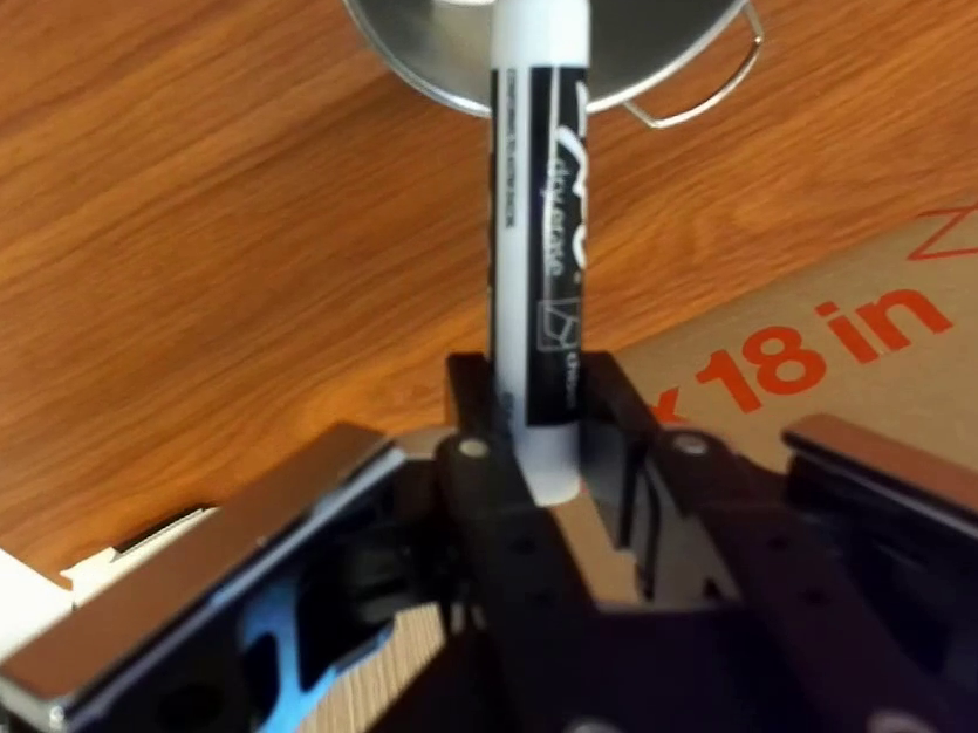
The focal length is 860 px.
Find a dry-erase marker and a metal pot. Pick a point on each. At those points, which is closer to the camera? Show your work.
Dry-erase marker: at (540, 241), depth ≈ 15.1 cm
Metal pot: at (412, 12), depth ≈ 21.9 cm
Comparison: 15.1 < 21.9
Closer: dry-erase marker
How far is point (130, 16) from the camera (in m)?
0.233
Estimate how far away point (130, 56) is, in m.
0.240
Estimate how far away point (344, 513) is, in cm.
11.6
